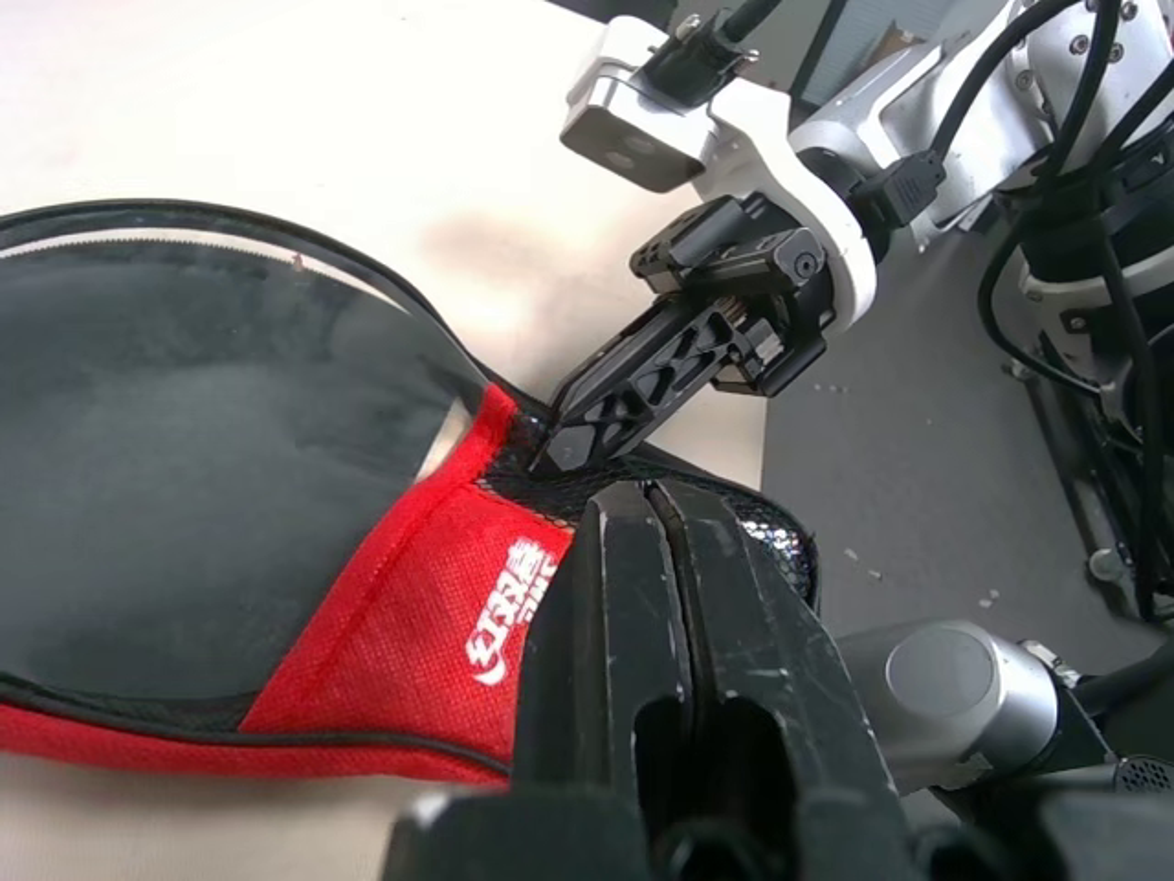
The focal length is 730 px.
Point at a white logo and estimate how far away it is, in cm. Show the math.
Location: (523, 579)
Edges: (476, 678), (539, 545)
Size in pixels = sqrt((539 - 476)^2 + (678 - 545)^2) = 147 px
Actual size ≈ 4.2 cm
Depth = focal length * actual size / size in pixels = 730 * 4.2 / 147 = 20.9 cm
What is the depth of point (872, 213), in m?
0.216
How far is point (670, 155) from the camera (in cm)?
20.5
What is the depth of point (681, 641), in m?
0.064
